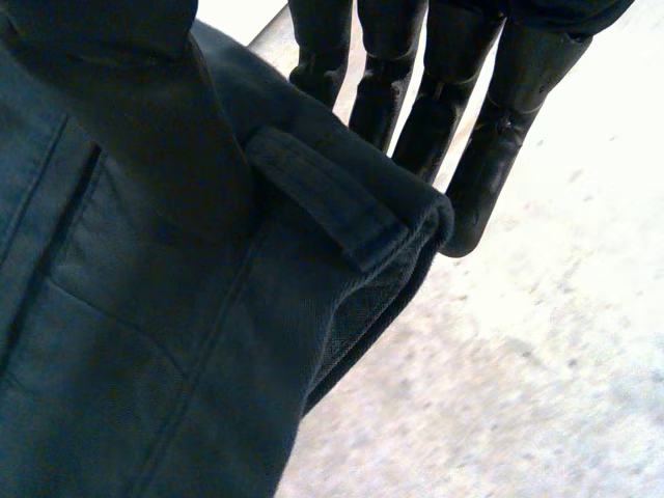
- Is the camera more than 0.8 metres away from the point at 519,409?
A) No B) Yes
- A) No
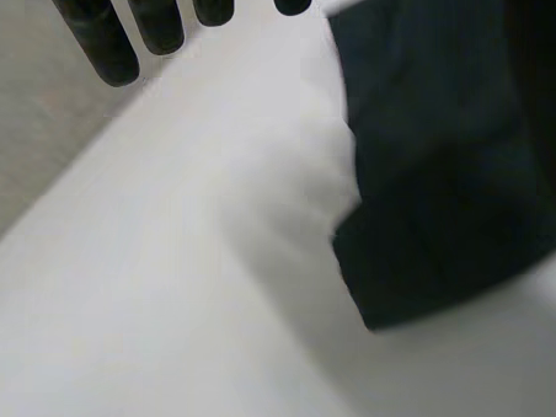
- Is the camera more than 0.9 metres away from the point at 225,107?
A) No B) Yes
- A) No
